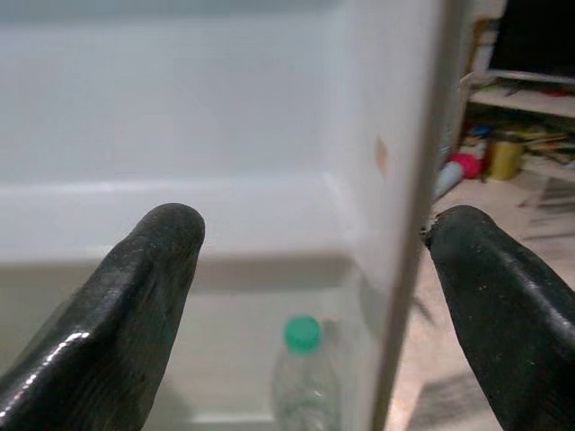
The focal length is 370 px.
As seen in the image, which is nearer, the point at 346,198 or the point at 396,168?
the point at 396,168

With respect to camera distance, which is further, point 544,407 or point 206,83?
point 206,83

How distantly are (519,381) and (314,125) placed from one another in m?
0.159

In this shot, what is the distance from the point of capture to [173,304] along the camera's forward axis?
0.079m

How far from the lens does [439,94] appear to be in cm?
11.7

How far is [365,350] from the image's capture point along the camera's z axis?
229 millimetres

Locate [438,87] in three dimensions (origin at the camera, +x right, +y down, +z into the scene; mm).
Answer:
(48, -40, 116)

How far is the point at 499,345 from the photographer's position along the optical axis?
0.071 metres

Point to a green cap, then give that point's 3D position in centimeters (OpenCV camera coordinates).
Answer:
(303, 333), at (1.1, 9.0, 26.9)

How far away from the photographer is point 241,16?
0.569 feet

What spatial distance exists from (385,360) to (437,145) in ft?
0.452

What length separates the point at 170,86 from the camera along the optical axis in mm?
192

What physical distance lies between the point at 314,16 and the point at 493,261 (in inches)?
5.74

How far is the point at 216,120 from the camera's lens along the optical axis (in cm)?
20.1

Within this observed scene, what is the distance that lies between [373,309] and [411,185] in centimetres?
9.2

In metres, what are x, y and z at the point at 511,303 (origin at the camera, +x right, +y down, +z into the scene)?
(0.041, 0.017, 0.067)

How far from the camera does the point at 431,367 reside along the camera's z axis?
83.5 centimetres

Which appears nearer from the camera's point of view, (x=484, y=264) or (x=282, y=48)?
(x=484, y=264)
